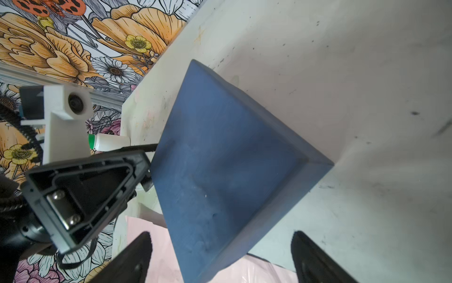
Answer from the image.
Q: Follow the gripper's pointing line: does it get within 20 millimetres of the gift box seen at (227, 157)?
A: Nope
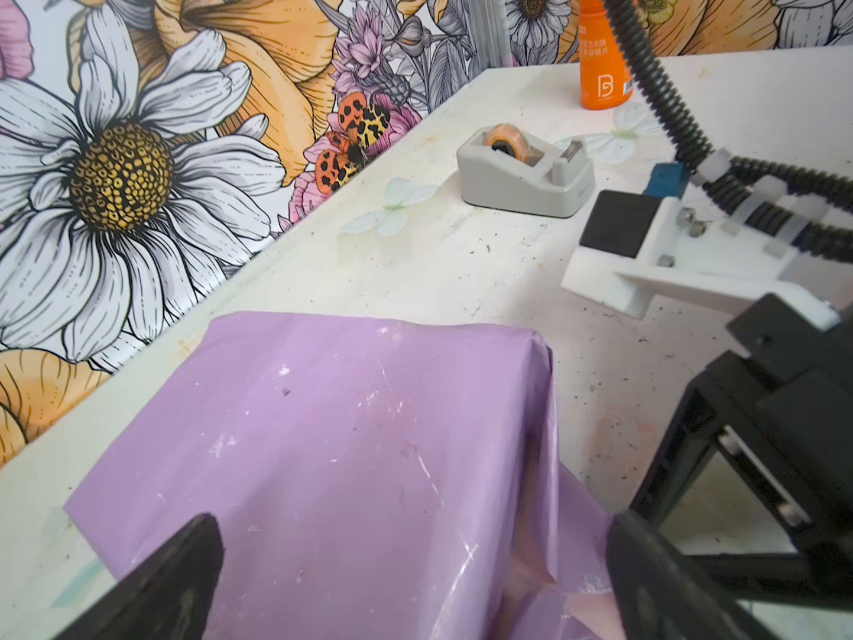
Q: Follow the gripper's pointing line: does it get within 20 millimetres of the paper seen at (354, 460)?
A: Nope
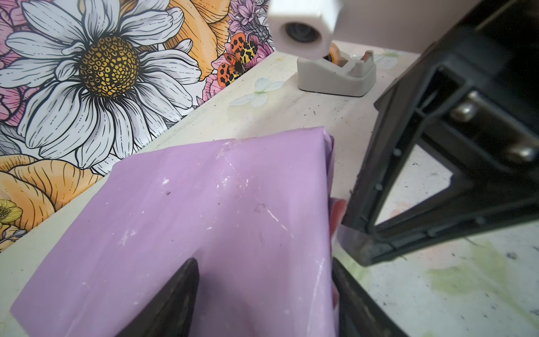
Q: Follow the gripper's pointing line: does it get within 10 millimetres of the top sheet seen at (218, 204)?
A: Nope
